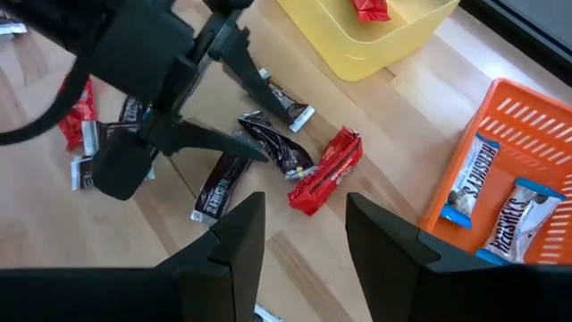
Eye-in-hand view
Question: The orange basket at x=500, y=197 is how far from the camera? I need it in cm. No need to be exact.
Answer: 25 centimetres

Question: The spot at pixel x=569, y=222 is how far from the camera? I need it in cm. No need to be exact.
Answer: 22 centimetres

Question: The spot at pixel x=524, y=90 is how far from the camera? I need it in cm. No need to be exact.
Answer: 23 centimetres

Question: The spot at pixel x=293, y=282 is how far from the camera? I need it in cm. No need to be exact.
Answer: 23 centimetres

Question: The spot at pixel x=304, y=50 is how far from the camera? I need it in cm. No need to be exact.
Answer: 31 centimetres

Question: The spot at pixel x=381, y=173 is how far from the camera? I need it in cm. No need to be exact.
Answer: 26 centimetres

